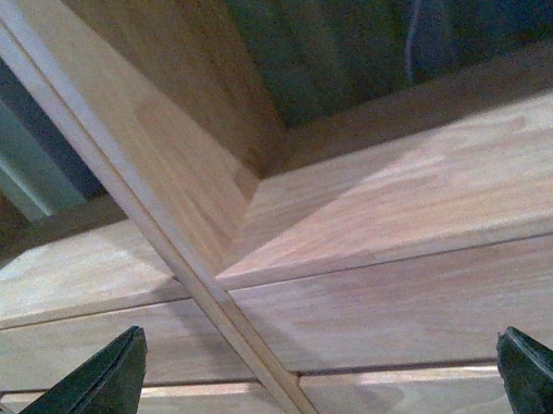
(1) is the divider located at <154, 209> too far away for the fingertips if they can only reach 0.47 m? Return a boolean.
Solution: false
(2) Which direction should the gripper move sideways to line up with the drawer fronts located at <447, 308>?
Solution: right
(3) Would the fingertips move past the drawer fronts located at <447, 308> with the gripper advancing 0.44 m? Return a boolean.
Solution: true
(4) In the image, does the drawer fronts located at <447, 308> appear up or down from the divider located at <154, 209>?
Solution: down
